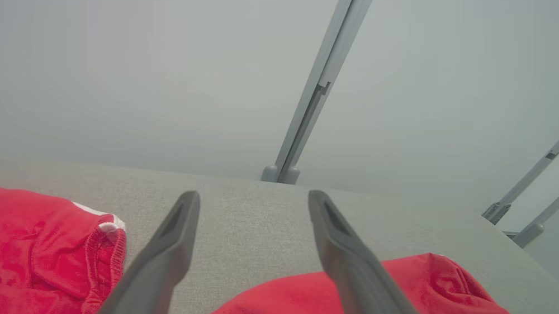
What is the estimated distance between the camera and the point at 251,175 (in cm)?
79.9

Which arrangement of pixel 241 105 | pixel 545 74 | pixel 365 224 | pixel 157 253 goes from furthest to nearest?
pixel 545 74 > pixel 241 105 > pixel 365 224 > pixel 157 253

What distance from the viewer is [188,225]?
8.4cm

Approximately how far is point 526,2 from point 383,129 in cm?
44.3

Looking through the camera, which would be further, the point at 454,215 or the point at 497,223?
the point at 497,223

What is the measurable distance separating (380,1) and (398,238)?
49.2 centimetres

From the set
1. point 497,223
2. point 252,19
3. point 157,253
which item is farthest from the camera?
point 497,223

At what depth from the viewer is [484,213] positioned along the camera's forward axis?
1.183 m

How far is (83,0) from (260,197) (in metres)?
0.469

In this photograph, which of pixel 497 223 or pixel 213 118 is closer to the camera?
pixel 213 118

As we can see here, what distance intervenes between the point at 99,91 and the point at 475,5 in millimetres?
868

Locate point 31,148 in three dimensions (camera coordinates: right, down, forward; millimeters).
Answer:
(-572, -19, 580)

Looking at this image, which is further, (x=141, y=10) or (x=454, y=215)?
(x=454, y=215)

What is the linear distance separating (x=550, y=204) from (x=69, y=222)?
1.441 m

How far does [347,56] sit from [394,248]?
44.5 centimetres

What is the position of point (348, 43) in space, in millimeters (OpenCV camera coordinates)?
(157, -259, 646)

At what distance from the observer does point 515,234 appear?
3.713ft

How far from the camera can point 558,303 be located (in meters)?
0.479

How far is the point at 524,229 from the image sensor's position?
1100 millimetres

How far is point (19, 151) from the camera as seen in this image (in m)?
0.576

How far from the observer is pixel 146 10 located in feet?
1.616

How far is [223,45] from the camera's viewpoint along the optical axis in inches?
22.37

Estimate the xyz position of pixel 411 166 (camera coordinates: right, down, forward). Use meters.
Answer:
(0.429, 0.031, 0.934)
